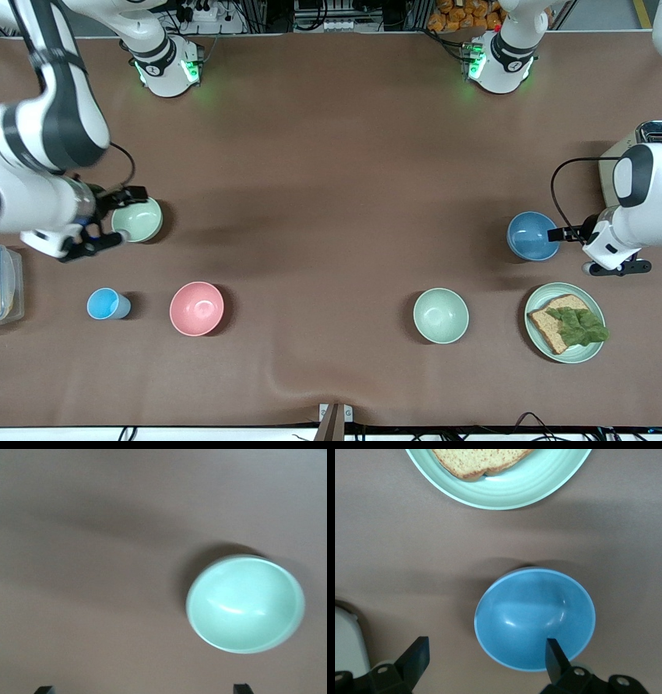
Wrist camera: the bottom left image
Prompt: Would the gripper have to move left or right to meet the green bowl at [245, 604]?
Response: Right.

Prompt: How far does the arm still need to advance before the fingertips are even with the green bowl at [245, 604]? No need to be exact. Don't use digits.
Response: Two hundred forty-five millimetres.

